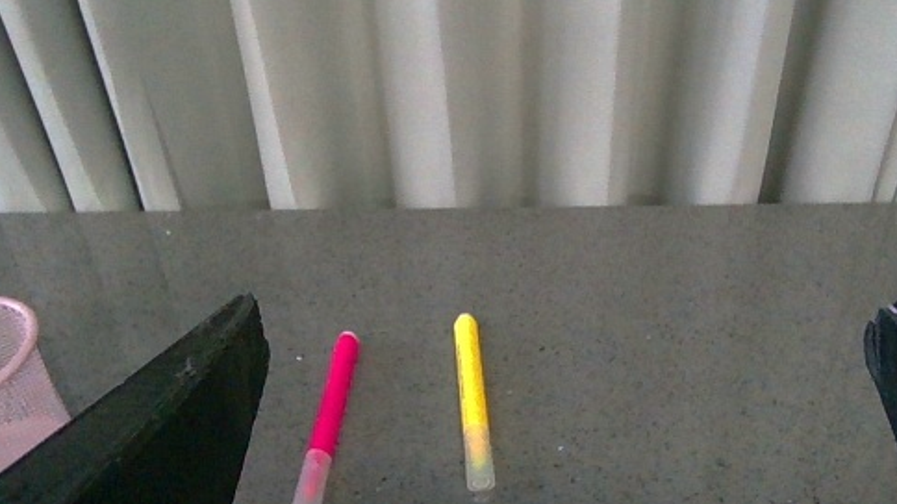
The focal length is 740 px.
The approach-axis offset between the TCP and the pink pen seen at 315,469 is 19.3 centimeters.
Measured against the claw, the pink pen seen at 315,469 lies left.
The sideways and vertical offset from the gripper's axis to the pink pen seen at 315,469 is 11.0 centimeters left and 29.1 centimeters down.
